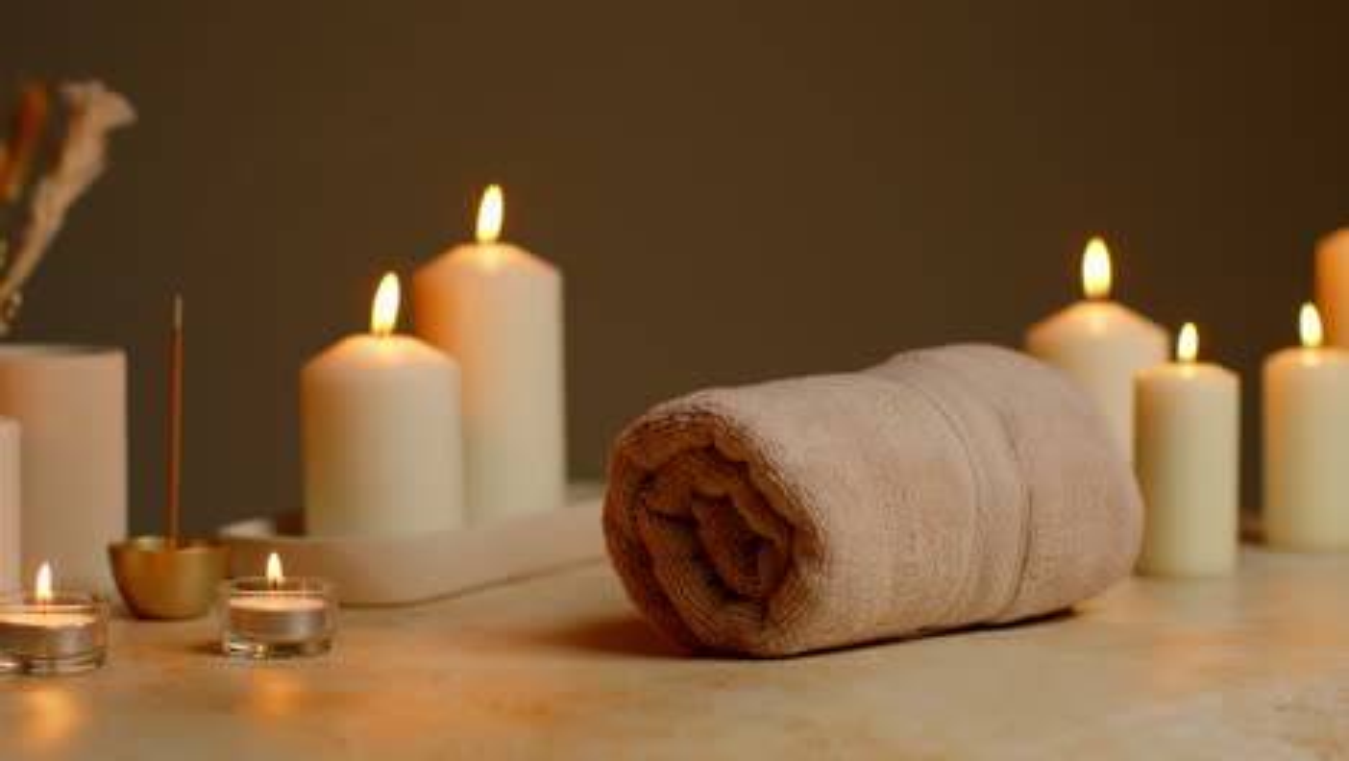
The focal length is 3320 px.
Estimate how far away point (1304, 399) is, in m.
1.646
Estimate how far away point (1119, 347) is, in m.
1.643
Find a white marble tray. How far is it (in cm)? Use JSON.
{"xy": [422, 554], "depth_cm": 148.1}
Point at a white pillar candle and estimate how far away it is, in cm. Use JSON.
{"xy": [502, 364], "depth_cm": 157.3}
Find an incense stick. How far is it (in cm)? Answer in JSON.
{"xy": [174, 425], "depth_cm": 144.0}
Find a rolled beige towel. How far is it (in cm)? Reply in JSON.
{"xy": [871, 503], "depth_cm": 133.6}
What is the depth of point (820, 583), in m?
1.314
